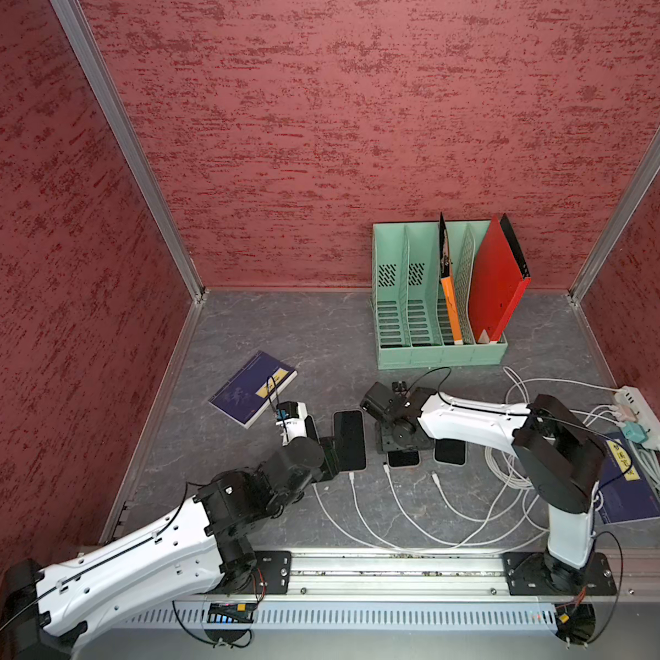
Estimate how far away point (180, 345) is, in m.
1.159
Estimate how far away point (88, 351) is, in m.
0.791
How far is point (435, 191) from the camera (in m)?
1.002
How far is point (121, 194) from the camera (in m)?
0.899
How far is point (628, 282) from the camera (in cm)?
103.9
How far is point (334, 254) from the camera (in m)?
1.169
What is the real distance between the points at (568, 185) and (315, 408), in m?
0.841
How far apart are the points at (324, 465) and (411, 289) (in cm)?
63.7
